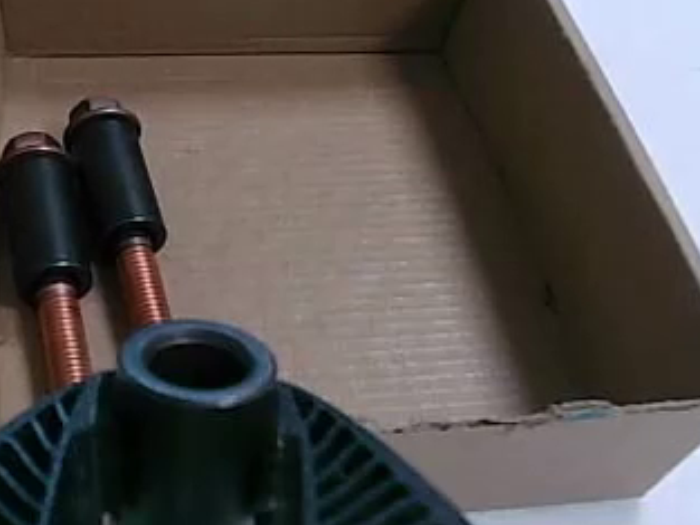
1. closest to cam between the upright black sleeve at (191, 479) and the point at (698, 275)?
Closer: the upright black sleeve at (191, 479)
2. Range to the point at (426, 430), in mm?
I'd estimate 189 mm.
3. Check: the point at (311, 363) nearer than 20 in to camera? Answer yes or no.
yes
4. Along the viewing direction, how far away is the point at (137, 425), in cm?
12.2 cm.
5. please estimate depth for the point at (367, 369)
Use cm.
24.6 cm from the camera.
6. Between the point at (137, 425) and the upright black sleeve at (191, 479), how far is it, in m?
Close to 0.009 m.
